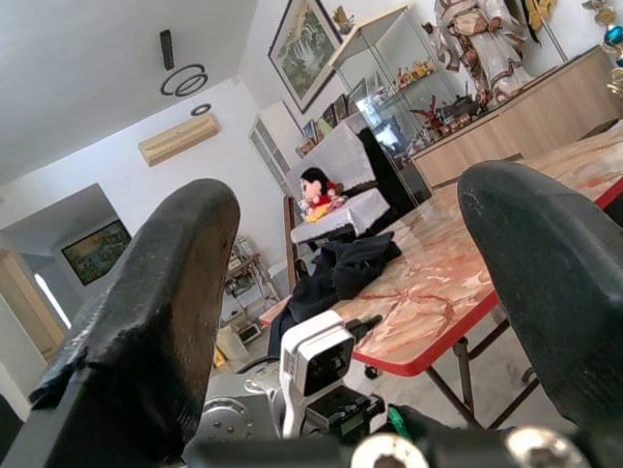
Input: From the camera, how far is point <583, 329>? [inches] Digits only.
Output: 2.5
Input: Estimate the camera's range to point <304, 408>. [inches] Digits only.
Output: 11.5
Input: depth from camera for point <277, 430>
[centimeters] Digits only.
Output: 32.7
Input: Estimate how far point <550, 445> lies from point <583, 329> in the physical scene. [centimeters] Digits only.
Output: 1.9
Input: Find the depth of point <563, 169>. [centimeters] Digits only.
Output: 79.5
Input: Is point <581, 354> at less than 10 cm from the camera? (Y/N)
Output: Y
